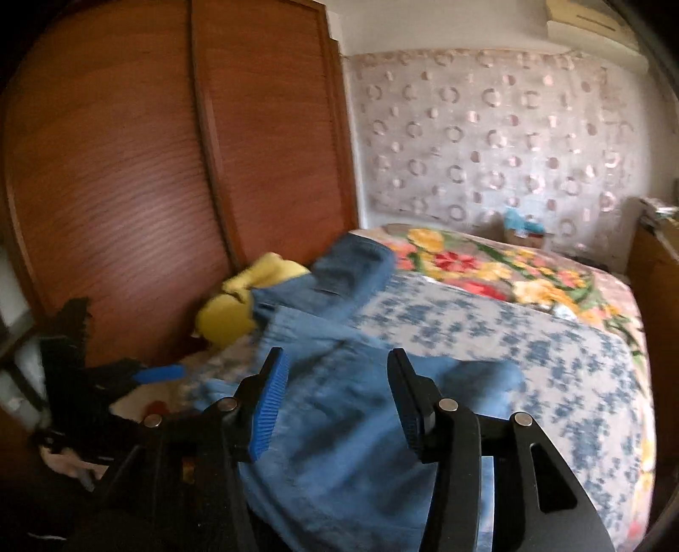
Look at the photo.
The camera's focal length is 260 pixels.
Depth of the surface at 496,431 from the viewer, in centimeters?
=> 6.3 centimeters
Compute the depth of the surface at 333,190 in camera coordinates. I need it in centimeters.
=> 112.9 centimeters
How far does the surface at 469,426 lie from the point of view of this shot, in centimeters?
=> 6.2 centimeters
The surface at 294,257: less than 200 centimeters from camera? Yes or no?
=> Yes
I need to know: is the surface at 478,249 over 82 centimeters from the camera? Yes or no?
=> Yes
